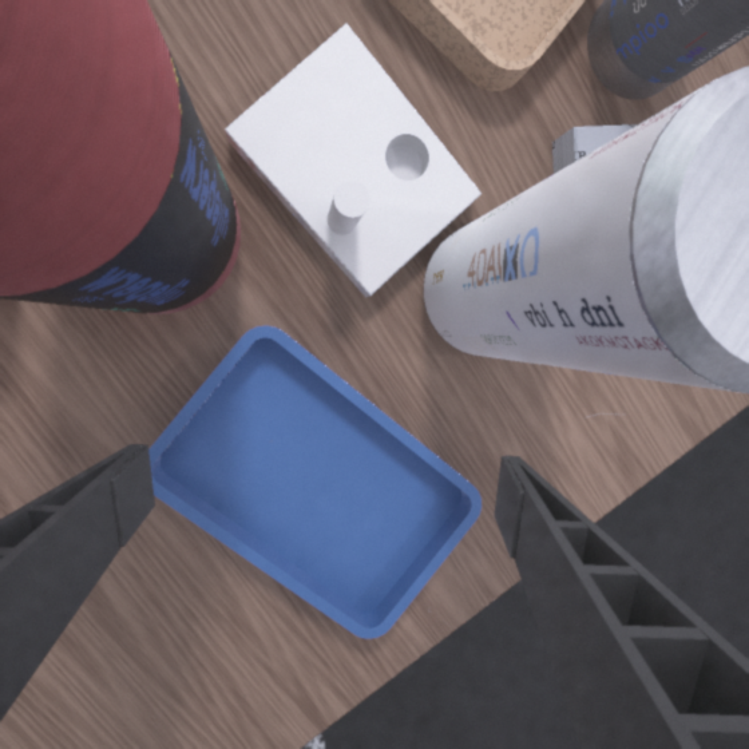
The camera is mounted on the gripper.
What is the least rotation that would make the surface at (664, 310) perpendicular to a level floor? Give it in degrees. approximately 45°
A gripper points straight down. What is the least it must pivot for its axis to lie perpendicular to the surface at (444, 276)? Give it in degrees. approximately 90°
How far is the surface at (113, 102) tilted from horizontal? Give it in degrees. approximately 63°
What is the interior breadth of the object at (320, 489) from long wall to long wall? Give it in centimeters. approximately 6.6 cm
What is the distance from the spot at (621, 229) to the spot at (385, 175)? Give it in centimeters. approximately 12.4 cm
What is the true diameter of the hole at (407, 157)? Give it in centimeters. approximately 1.7 cm
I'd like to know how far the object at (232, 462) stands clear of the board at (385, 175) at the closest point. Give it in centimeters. approximately 3.1 cm
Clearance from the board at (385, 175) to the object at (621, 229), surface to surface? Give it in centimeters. approximately 0.4 cm
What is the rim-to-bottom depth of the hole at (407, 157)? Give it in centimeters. approximately 1.1 cm
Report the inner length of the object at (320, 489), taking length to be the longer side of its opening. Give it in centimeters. approximately 10.6 cm
